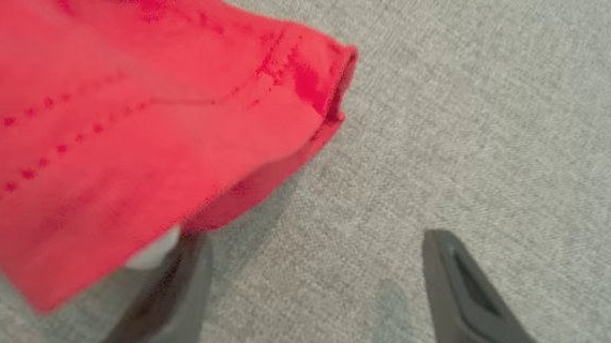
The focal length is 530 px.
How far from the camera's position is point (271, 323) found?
0.11 metres

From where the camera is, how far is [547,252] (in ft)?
0.46

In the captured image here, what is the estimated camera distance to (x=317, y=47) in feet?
0.37

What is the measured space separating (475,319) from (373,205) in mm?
53

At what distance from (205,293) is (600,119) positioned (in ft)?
0.46

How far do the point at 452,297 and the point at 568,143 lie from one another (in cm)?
9.6

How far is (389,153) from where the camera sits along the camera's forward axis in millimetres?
140

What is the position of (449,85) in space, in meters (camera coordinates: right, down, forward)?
(0.042, -0.025, 0.157)

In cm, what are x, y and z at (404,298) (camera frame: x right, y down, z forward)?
(2.3, 3.0, 12.3)

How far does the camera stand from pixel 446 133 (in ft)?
0.49

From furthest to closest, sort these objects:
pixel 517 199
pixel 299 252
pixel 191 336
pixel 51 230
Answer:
pixel 517 199 > pixel 299 252 > pixel 191 336 > pixel 51 230

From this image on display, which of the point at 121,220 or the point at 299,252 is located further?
the point at 299,252

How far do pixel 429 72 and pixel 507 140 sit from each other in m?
0.03

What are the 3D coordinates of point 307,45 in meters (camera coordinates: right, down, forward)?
(0.000, -0.026, 0.114)

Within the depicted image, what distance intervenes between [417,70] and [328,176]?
4.7cm

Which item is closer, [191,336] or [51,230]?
[51,230]

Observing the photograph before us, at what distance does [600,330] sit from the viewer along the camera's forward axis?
13.3 cm

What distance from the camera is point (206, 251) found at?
0.10m

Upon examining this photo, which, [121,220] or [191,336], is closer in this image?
[121,220]

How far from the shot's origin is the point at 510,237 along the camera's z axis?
0.454 feet

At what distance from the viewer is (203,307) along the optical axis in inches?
3.63

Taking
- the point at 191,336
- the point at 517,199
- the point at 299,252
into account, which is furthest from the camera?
the point at 517,199

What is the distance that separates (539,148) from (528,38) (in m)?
0.04
